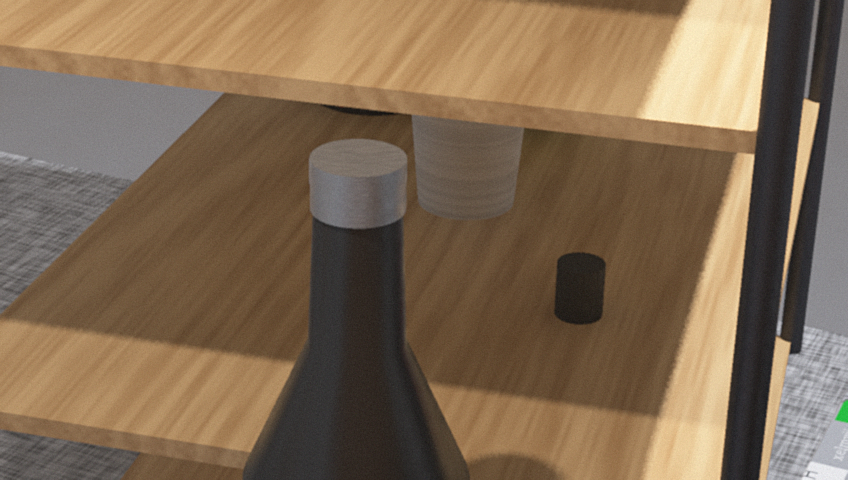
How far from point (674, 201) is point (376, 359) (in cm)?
34.5

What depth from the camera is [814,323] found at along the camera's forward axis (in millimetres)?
2560

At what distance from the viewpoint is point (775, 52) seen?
1.871 ft

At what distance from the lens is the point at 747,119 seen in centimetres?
59.8

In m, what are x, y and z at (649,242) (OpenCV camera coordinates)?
(0.104, 0.001, 0.860)

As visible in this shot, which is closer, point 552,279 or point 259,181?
point 552,279

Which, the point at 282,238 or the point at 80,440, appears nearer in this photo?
the point at 80,440

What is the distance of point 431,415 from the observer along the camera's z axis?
606 mm

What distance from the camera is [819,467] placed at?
90.9cm

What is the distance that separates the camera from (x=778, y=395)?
40.67 inches

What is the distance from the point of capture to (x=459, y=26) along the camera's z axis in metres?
0.67

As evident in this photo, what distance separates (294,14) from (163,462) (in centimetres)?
35.0

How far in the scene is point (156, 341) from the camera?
2.511 feet

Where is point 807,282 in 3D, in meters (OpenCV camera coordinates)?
(0.220, 0.024, 1.073)

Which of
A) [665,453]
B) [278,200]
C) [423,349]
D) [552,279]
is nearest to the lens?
[665,453]

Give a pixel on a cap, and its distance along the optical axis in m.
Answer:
(579, 288), 0.779 m

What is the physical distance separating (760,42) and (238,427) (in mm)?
240

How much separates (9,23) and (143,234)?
0.20 metres
